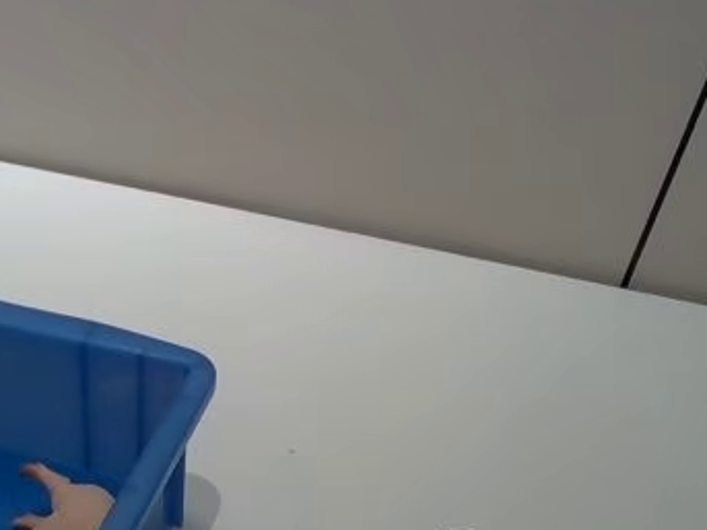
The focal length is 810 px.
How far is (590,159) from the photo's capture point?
50.8 cm

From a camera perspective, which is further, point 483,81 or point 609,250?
point 609,250

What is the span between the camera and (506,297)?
1.638 ft

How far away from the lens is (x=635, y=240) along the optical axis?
52.7 centimetres

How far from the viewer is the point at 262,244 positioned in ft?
1.68

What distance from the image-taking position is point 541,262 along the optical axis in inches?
21.43

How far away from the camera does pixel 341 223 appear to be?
21.73 inches

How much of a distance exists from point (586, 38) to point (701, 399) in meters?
0.20

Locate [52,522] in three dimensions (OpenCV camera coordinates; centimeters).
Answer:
(-10.4, 8.9, 26.4)

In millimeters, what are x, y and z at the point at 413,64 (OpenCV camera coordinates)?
(33, -115, 498)

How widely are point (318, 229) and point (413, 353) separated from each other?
0.432ft

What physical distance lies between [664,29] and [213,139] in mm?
267

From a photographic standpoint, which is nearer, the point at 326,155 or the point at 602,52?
the point at 602,52

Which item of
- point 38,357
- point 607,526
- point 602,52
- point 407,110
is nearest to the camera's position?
point 38,357

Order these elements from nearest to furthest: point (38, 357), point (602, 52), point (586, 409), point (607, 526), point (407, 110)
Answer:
point (38, 357)
point (607, 526)
point (586, 409)
point (602, 52)
point (407, 110)

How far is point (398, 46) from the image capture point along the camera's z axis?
494 mm

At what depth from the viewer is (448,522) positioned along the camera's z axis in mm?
342

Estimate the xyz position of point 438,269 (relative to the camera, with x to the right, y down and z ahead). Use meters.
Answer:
(0.051, 0.004, 0.515)

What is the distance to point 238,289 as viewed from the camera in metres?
0.47

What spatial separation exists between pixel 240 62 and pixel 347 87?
0.223ft

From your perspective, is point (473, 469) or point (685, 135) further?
point (685, 135)

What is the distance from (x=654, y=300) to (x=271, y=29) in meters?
0.28

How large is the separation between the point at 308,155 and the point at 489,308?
0.15m
